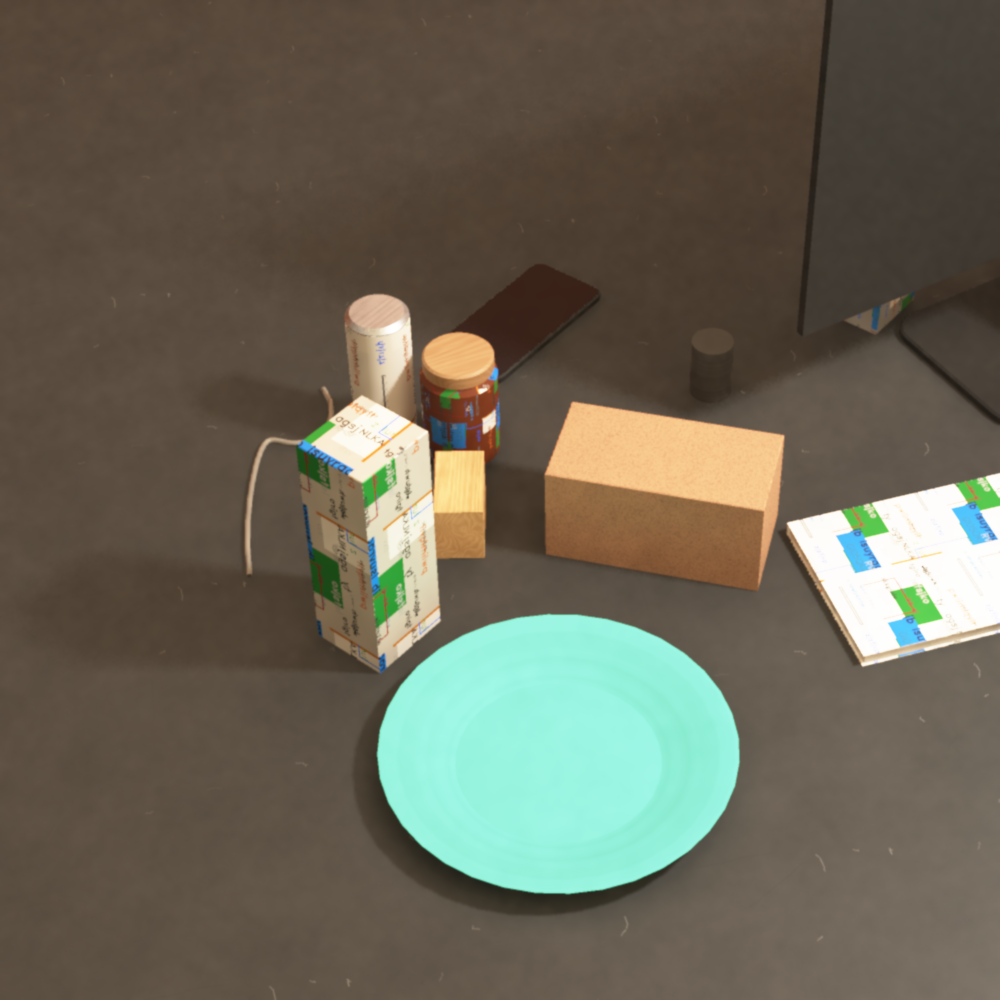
Which one is more in the foreground, the box @ x=663, y=495 or the phone @ x=529, y=315? Answer: the box
Give me the width of the box @ x=663, y=495, please. Answer: around 0.4 ft
The box @ x=663, y=495 — real length? Answer: around 0.6 ft
How much distance lies between the phone @ x=529, y=315 and the box @ x=663, y=495, point to point? Answer: around 1.1 ft
